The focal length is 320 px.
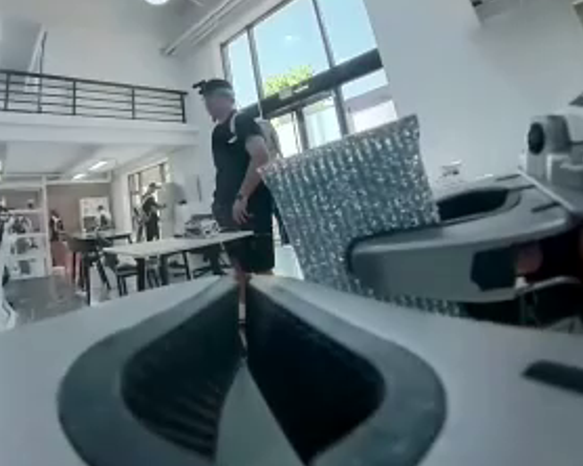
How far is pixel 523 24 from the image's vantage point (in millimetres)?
2411

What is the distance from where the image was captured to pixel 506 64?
266.5cm

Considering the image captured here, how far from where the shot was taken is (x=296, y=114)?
499.4 cm

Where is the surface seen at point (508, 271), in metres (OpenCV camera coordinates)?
(0.087, 0.021, 0.124)

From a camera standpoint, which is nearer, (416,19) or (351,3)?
(416,19)

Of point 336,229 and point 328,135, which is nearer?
point 336,229

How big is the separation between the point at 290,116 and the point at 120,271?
3.601 meters

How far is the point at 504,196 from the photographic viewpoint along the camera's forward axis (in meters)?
0.164

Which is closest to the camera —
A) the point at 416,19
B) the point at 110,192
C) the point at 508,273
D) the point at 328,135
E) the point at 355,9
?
the point at 508,273

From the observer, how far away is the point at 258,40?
16.241 feet

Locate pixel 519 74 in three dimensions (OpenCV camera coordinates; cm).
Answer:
(239.1, -137.8, 264.1)

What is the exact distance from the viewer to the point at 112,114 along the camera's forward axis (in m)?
5.025

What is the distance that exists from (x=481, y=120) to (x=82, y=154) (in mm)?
6342

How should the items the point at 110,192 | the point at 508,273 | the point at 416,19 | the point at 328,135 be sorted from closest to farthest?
the point at 508,273 → the point at 416,19 → the point at 328,135 → the point at 110,192

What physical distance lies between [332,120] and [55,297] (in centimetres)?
459.7

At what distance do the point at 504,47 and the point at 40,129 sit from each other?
21.598ft

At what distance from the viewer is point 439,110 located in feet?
10.613

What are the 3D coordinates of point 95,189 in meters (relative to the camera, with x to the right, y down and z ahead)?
(-3.691, -0.611, 5.282)

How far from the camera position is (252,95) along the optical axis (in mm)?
5380

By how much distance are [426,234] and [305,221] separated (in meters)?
0.061

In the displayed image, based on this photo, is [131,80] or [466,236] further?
[131,80]

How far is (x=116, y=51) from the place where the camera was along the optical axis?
480.5 centimetres

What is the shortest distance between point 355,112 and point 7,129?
217.01 inches
